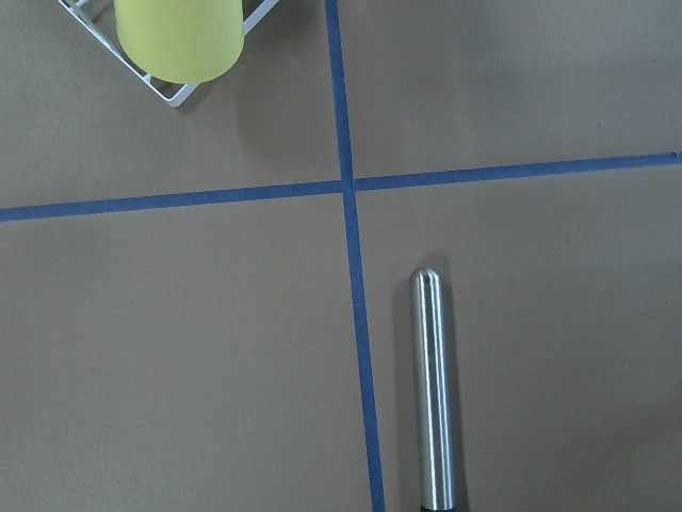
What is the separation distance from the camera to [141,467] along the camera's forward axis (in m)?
0.373

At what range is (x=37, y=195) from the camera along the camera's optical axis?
1.249 ft

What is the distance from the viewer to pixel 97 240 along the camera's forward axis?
38.1 cm

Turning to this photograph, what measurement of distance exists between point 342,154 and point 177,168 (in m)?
0.129

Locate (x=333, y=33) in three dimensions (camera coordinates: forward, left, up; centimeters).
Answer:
(39.5, 0.7, 17.9)

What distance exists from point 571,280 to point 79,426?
0.395 m

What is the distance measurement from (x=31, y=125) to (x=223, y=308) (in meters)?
0.206

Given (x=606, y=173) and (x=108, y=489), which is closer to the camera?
(x=108, y=489)

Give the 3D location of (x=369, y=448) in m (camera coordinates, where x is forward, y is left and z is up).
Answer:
(0.379, -0.021, -0.145)

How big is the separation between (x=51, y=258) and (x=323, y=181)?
216 millimetres

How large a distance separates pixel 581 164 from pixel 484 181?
0.080 m

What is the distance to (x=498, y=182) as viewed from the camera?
0.393 m

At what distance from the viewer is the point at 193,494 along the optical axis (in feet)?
1.225

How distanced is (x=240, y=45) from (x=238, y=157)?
0.095 metres

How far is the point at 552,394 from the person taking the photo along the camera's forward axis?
15.20 inches

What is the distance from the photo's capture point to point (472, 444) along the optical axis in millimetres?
382

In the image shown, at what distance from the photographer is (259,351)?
0.380m

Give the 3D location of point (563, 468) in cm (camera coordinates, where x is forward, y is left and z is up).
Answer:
(38.3, -17.2, -16.3)

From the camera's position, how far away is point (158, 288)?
14.97 inches
